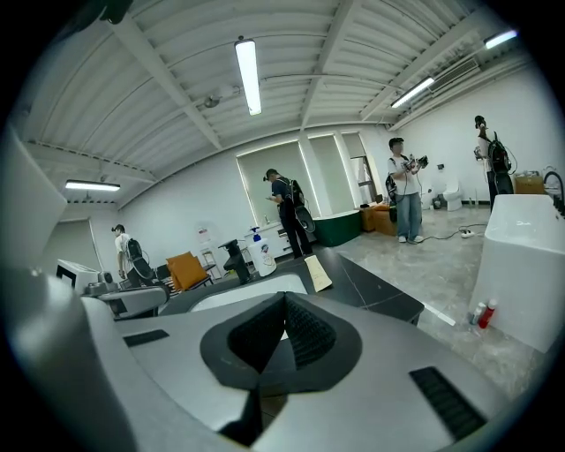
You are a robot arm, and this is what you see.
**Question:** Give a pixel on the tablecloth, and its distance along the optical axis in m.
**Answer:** Can't see any tablecloth.

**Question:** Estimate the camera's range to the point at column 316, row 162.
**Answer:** 3.08 m.

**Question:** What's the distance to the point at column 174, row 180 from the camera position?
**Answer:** 2.69 m.

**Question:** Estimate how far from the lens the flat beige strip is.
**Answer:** 0.42 m.

